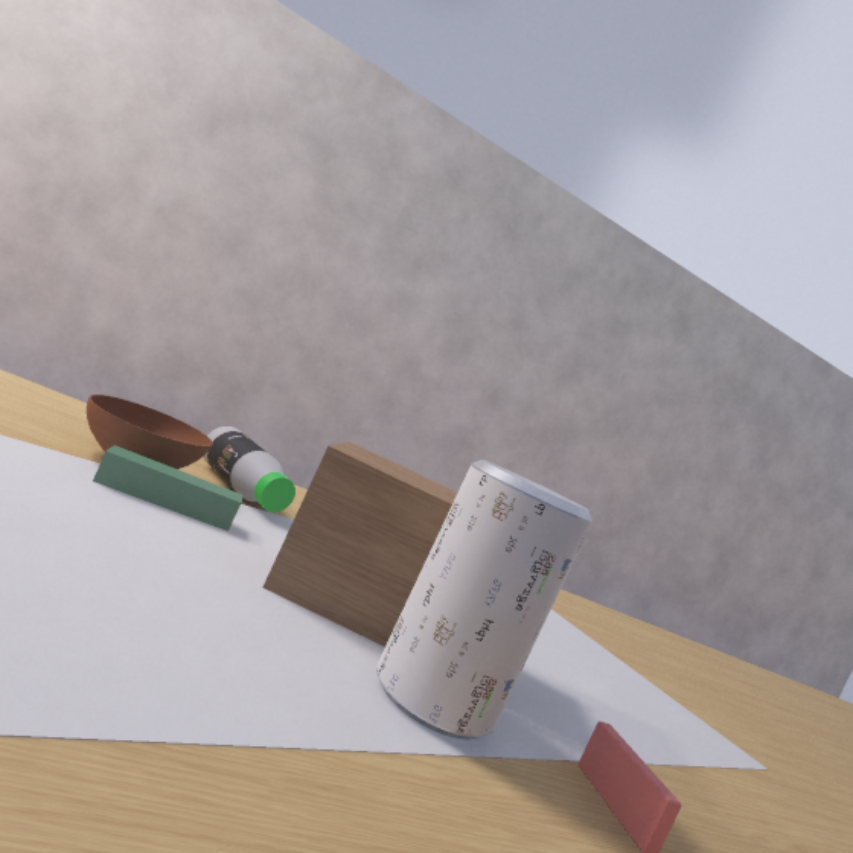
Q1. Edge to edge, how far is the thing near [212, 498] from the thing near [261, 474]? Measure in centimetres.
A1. 4.1 centimetres

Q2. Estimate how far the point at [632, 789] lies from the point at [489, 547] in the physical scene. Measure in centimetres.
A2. 12.9 centimetres

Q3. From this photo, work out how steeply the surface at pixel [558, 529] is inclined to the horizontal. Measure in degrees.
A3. 90°

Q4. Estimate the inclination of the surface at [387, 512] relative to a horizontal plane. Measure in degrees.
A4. 90°

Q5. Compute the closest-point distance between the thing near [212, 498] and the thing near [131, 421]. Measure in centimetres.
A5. 0.9 centimetres

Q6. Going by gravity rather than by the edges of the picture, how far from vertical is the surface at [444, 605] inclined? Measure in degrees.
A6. 0°

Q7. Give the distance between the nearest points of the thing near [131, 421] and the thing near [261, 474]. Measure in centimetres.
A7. 2.8 centimetres

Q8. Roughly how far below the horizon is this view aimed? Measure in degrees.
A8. 1°

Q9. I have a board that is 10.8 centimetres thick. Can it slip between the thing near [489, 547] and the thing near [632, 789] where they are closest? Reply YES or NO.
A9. NO

